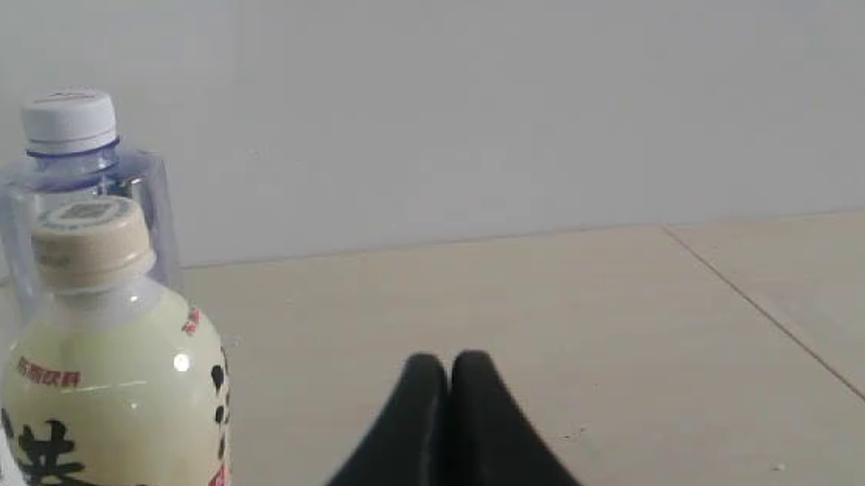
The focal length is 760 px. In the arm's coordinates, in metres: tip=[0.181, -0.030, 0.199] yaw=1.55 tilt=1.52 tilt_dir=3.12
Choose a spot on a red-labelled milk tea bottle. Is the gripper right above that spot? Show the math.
Red-labelled milk tea bottle: at (117, 374)
Where the gripper would land: below the image
Gap right in the image: about -0.094 m
Gap up in the image: about 0.080 m
Image right, in the arm's axes = (cos(yaw), sin(yaw)) = (cos(1.55), sin(1.55)) = (0.021, 1.000)
Image up, in the arm's axes = (-sin(yaw), cos(yaw)) = (-1.000, 0.021)
Move = gap right * image right + gap up * image up = -0.094 * (0.021, 1.000) + 0.080 * (-1.000, 0.021) = (-0.082, -0.092) m
New position = tip + move = (0.181, -0.030) + (-0.082, -0.092) = (0.099, -0.122) m
Length of the move = sqrt((-0.082)^2 + (-0.092)^2) = 0.123 m
Lined up (within 0.02 m)? 0.123 >= 0.02, so no
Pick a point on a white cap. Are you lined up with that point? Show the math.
White cap: at (69, 121)
Where the gripper would land: below the image
Gap right in the image: about -0.139 m
Gap up in the image: about 0.175 m
Image right, in the arm's axes = (cos(yaw), sin(yaw)) = (cos(1.55), sin(1.55)) = (0.021, 1.000)
Image up, in the arm's axes = (-sin(yaw), cos(yaw)) = (-1.000, 0.021)
Move = gap right * image right + gap up * image up = -0.139 * (0.021, 1.000) + 0.175 * (-1.000, 0.021) = (-0.178, -0.135) m
New position = tip + move = (0.181, -0.030) + (-0.178, -0.135) = (0.003, -0.165) m
Length of the move = sqrt((-0.178)^2 + (-0.135)^2) = 0.223 m
Lined up (within 0.02 m)? 0.223 >= 0.02, so no
